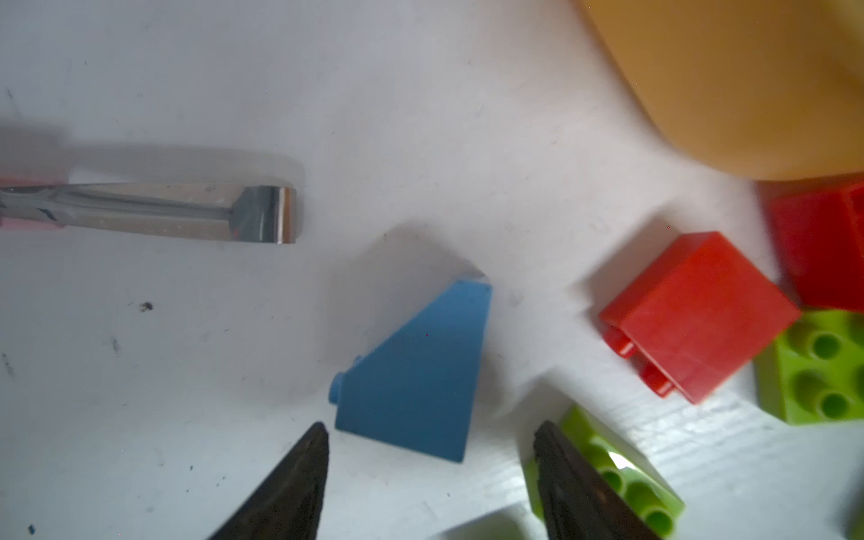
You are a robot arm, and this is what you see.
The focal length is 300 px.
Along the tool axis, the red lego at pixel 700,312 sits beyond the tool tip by 1.2 cm.
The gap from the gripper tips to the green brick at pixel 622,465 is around 5.9 cm.
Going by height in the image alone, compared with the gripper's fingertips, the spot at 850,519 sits lower.
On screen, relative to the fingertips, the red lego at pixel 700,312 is higher.
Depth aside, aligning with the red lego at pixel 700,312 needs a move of 8.1 cm right and 3.5 cm up.
